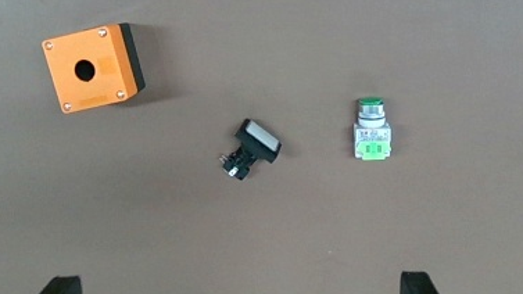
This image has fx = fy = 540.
How far back from the lens is the orange box at (95, 61) in cm?
About 53.1 cm.
In the real world, how wide is the orange box at (95, 61) in cm?
About 8.4 cm.
